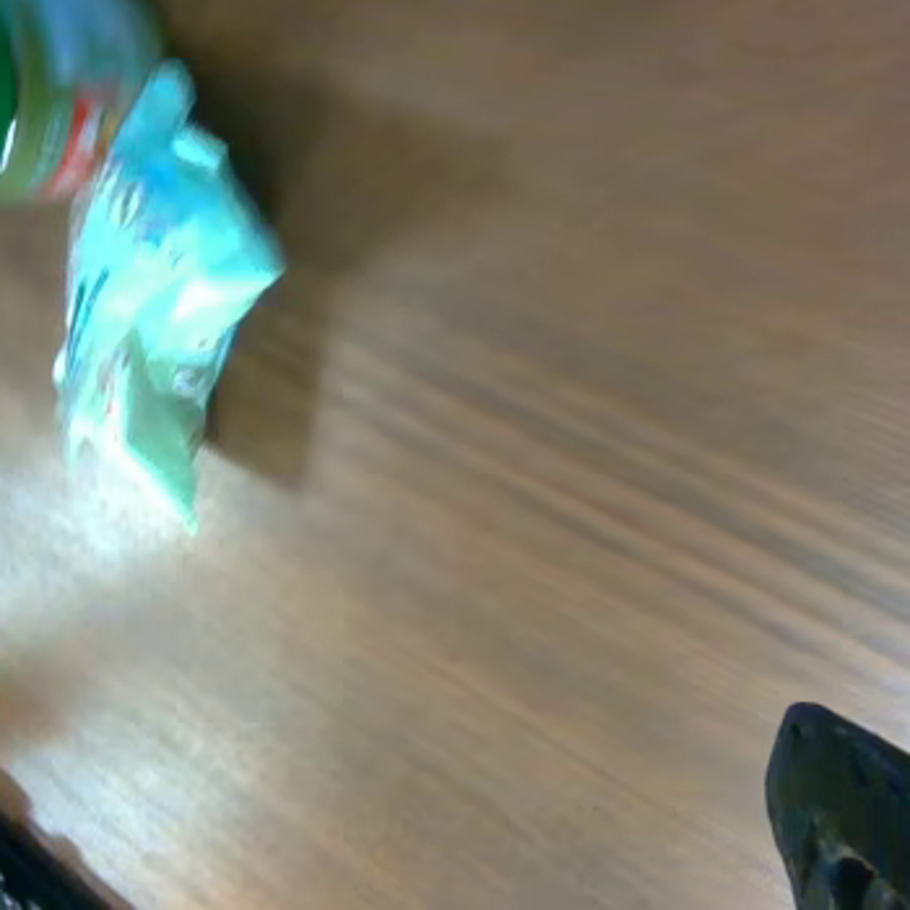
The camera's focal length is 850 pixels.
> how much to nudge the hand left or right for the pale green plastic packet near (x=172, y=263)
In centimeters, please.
Left: 4.5 centimeters.
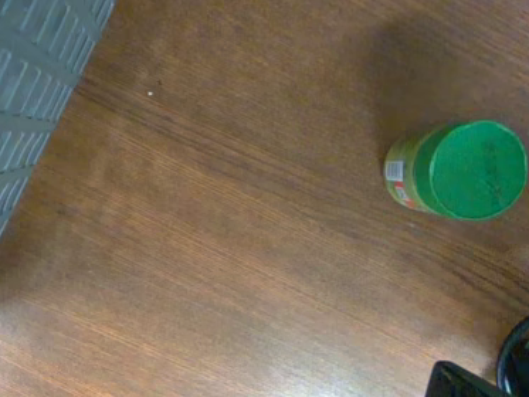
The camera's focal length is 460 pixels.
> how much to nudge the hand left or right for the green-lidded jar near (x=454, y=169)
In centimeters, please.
Right: 16.6 centimeters.
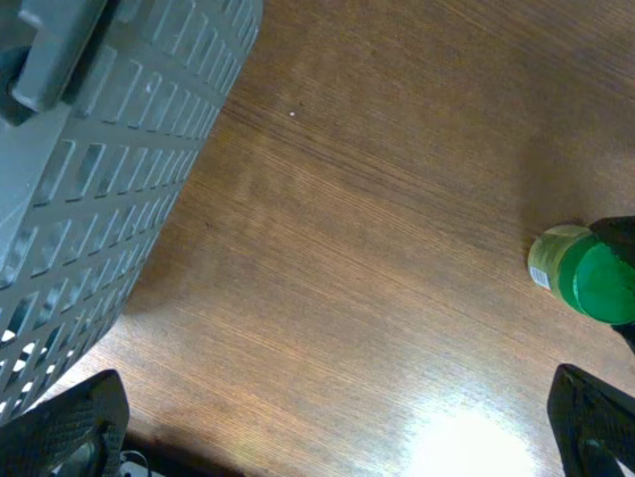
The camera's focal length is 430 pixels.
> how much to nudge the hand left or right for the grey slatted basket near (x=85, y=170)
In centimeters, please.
Left: 10.9 centimeters.
